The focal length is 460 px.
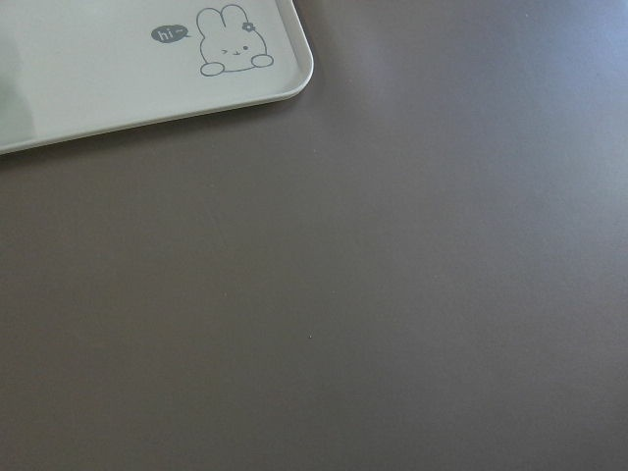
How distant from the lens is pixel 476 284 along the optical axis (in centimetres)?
36.0

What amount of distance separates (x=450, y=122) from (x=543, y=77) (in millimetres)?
115

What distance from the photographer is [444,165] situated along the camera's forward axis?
0.382 meters

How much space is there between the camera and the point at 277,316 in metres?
0.322

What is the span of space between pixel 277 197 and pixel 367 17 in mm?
192

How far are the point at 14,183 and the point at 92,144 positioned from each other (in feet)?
0.186

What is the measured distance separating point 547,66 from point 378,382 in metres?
0.337

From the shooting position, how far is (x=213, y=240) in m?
0.327

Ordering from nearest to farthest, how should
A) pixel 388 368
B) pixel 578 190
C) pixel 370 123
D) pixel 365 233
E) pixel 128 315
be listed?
pixel 128 315 → pixel 388 368 → pixel 365 233 → pixel 370 123 → pixel 578 190

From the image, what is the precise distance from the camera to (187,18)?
367mm

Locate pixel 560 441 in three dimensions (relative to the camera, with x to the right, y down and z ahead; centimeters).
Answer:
(18.4, 15.2, 34.0)

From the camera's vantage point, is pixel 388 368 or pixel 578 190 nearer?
pixel 388 368

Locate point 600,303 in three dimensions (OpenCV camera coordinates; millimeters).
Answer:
(237, 54, 378)

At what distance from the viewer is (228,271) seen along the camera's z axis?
32.3 centimetres

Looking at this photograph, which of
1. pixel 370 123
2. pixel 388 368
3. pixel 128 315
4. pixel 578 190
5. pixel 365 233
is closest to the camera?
pixel 128 315

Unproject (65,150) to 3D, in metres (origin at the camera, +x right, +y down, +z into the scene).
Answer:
(-0.176, -0.062, 0.322)

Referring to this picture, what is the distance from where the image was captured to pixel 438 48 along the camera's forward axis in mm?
412

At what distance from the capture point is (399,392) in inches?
12.81

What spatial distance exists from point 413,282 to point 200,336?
161mm

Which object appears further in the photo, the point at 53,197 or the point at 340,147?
the point at 340,147

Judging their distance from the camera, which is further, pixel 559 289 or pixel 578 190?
pixel 578 190

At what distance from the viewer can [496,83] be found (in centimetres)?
41.5

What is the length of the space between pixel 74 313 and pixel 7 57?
0.640ft
